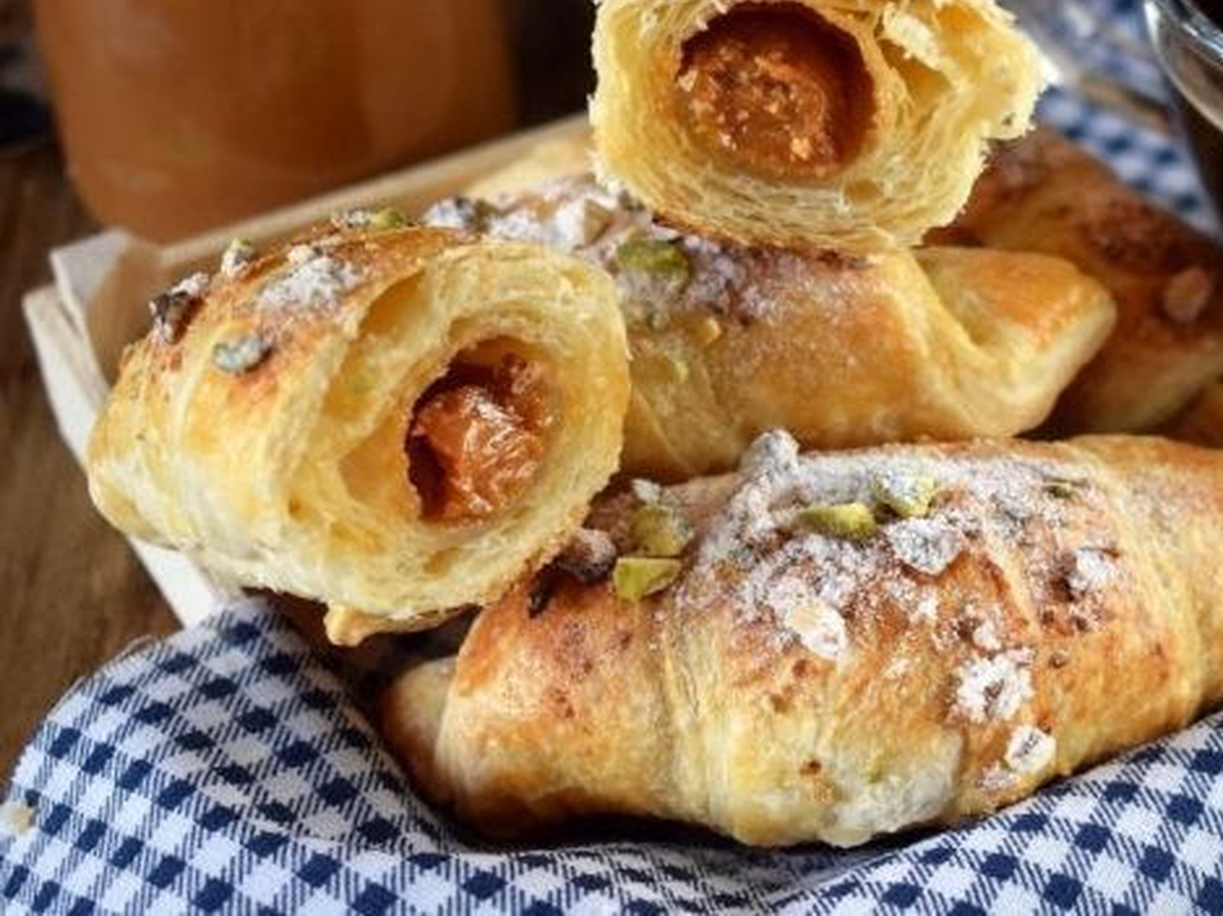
Please identify which of the caramel filling at (775, 90) and the cup handle is nearest the camera. -> the caramel filling
How wide does the caramel filling at (775, 90) measure? A rough figure will do. -> 2 cm
How far into the scene is the golden baked croissant at (890, 638), counting from the camera? A rough figure will do. -> 35 cm
How far is the golden baked croissant at (890, 638) to the caramel filling at (775, 90)? A rough figure will do. -> 6 cm
